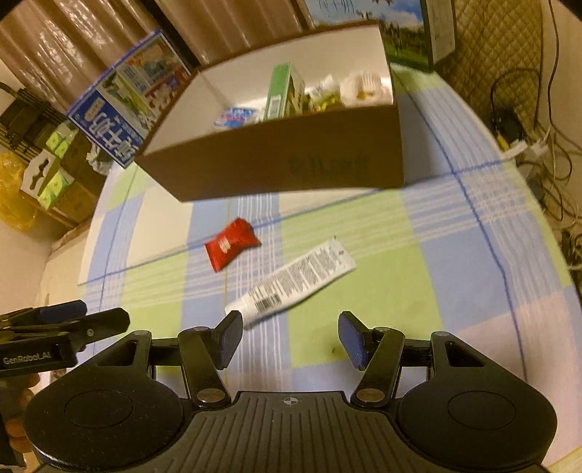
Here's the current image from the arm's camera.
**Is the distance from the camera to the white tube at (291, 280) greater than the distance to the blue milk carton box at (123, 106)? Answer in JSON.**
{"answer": false}

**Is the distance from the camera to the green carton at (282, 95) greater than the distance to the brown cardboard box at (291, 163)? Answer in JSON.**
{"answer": true}

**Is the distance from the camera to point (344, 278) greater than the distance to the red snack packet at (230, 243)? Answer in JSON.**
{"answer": false}

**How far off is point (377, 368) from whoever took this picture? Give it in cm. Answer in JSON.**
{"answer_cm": 7.0}

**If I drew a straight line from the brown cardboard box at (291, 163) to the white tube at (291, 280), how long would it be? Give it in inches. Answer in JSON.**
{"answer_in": 4.9}

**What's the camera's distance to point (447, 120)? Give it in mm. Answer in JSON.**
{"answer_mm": 301}

